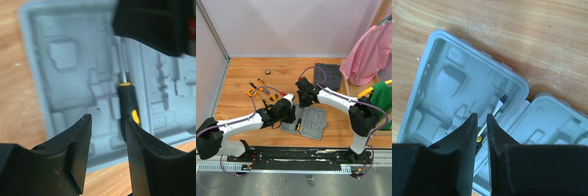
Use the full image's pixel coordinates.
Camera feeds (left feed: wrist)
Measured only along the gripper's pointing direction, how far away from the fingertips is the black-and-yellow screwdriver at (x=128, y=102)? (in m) 0.045m
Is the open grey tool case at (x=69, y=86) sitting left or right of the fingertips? left
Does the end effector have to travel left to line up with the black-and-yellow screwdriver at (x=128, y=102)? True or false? false
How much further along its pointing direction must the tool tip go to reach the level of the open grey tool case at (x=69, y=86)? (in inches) 2.2in
